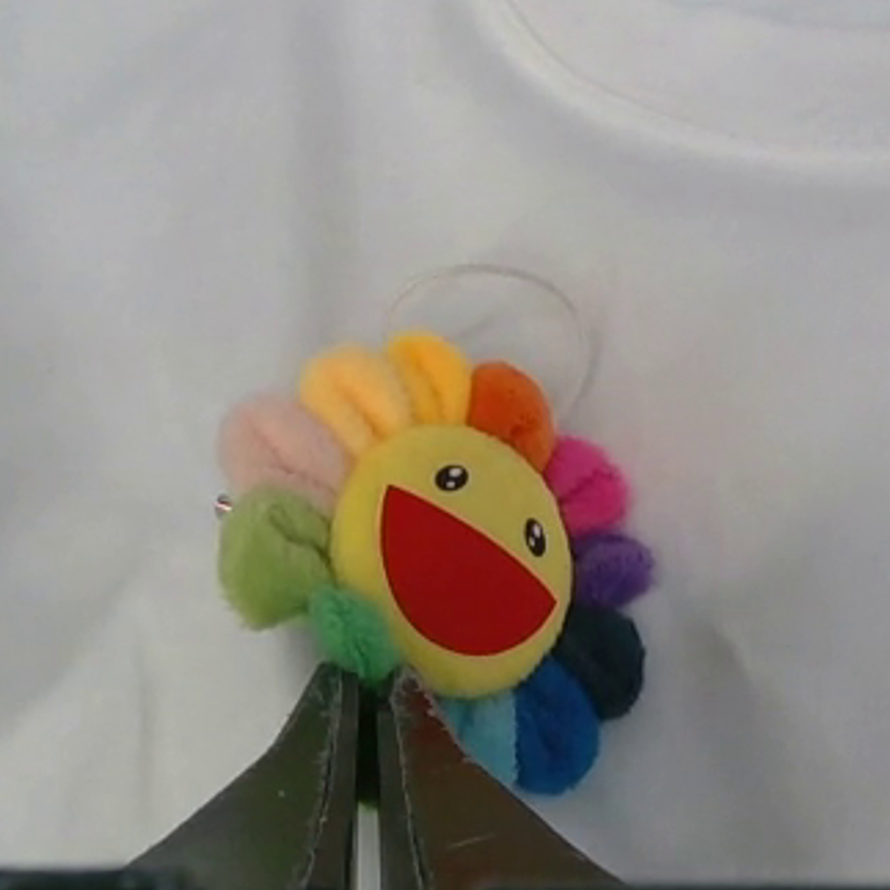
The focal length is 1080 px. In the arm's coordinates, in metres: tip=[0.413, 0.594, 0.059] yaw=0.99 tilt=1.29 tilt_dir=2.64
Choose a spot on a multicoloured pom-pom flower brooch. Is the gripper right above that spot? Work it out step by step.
Multicoloured pom-pom flower brooch: pixel (411, 513)
Going straight down, the gripper lands at: (370, 685)
Error right in the image ≈ 0.008 m
Error up in the image ≈ 0.023 m
Image right, in the arm's axes = (cos(yaw), sin(yaw)) = (cos(0.99), sin(0.99)) = (0.549, 0.836)
Image up, in the arm's axes = (-sin(yaw), cos(yaw)) = (-0.836, 0.549)
Move = error right × image right + error up × image up = 0.008 × (0.549, 0.836) + 0.023 × (-0.836, 0.549) = (-0.015, 0.019) m
Goal = tip + move = (0.413, 0.594) + (-0.015, 0.019) = (0.398, 0.613) m
Length of the move = √((-0.015)² + 0.019²) = 0.024 m
Lined up (within 0.02 m)? 0.024 ≥ 0.02, so no
